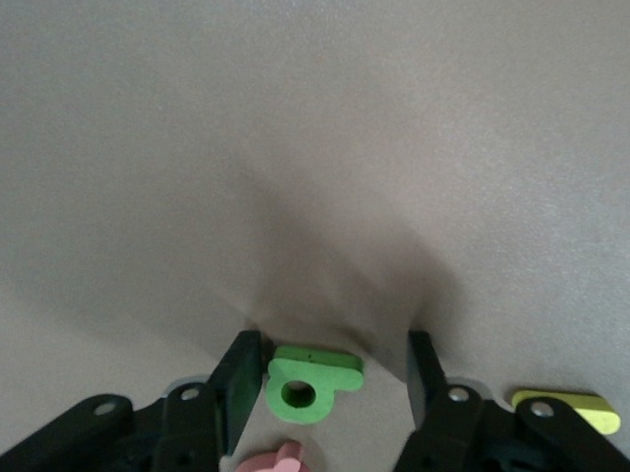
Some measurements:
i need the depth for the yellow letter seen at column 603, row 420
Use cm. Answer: around 14.6 cm
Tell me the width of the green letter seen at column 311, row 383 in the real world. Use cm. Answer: around 2.9 cm
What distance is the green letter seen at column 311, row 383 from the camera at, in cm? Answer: around 14.9 cm
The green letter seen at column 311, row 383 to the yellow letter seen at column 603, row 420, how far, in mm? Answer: around 98 mm
